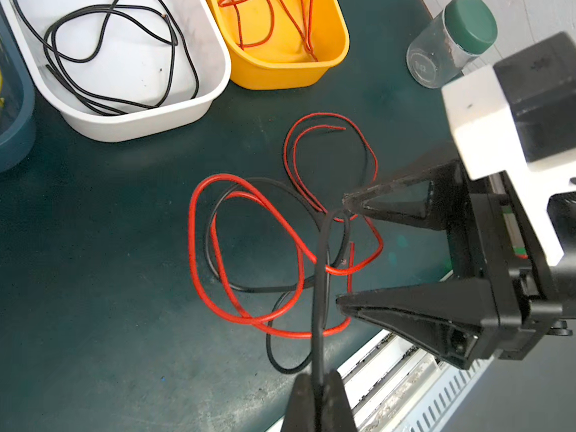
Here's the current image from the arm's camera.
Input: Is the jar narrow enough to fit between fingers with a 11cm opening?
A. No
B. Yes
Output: B
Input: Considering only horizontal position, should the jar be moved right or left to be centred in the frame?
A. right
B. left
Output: B
